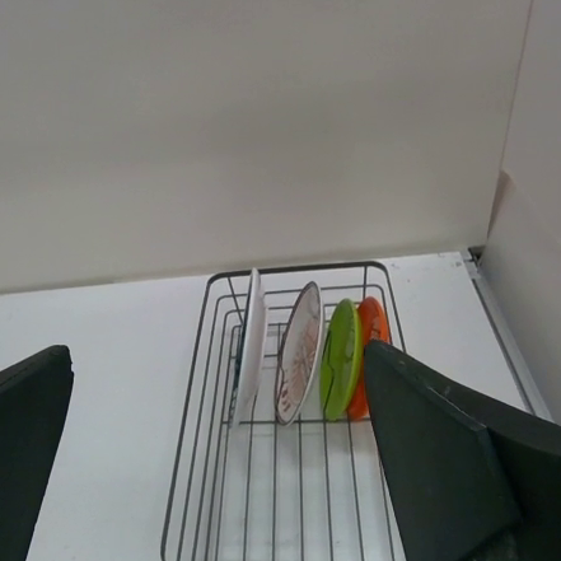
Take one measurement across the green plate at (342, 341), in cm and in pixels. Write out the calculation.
Actual size ~ 14.1 cm
Opposite edges: (334, 418), (349, 298)
Size in the image = sqrt((349 - 334)**2 + (418 - 298)**2) = 121 px
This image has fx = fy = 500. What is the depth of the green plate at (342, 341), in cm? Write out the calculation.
Distance from the camera = focal length * actual size / size in the image = 500 * 14.1 / 121 = 58.3 cm
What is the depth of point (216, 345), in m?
0.776
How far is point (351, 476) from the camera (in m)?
0.583
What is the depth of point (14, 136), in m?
0.754
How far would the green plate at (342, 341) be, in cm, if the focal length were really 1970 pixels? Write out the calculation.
Distance from the camera = focal length * actual size / size in the image = 1970 * 14.1 / 121 = 229.6 cm
